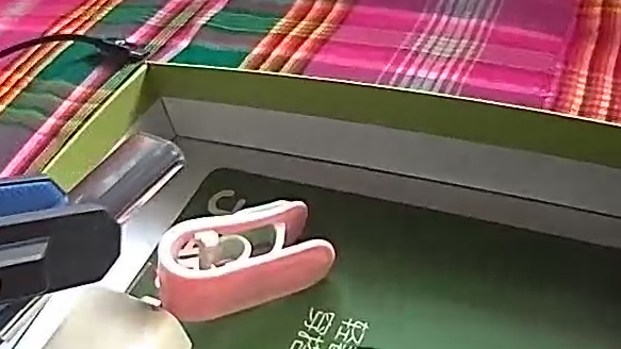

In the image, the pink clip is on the left.
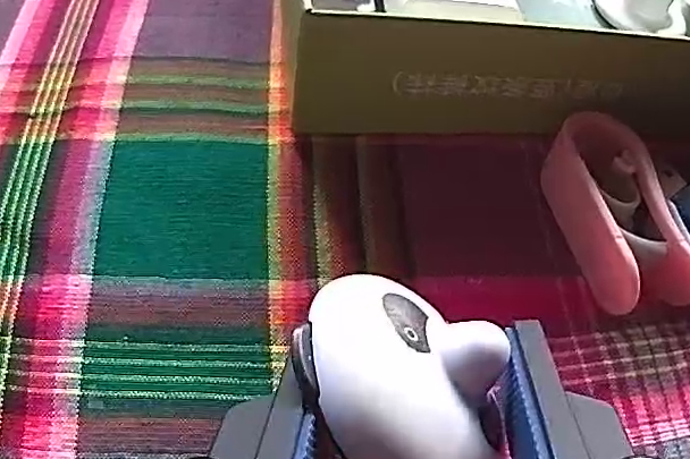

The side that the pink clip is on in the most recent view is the right.
